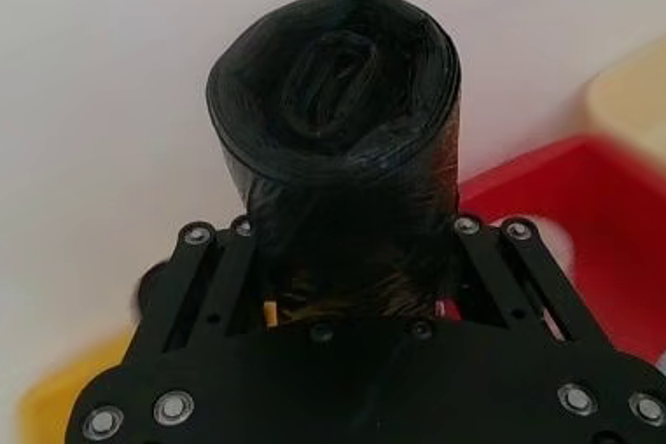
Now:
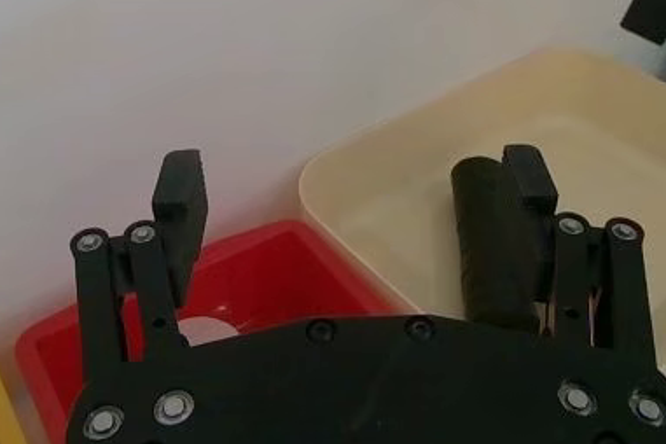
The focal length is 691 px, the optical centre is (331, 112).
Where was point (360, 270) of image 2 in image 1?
out of view
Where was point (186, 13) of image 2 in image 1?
out of view
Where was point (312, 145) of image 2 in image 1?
[594, 66]
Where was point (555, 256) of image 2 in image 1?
on the gripper
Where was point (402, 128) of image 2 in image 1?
out of view
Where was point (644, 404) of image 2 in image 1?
on the gripper
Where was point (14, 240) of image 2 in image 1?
hidden
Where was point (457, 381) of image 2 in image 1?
on the gripper
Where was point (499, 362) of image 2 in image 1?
on the gripper
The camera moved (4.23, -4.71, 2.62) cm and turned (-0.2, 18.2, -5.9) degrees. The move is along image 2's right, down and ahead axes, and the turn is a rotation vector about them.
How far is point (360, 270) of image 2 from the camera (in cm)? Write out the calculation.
Same point in image 1: out of view, so can't triangulate
Estimated depth ≈ 41.1 cm
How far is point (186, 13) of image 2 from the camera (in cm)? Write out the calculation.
Same point in image 1: out of view, so can't triangulate
Estimated depth ≈ 37.2 cm
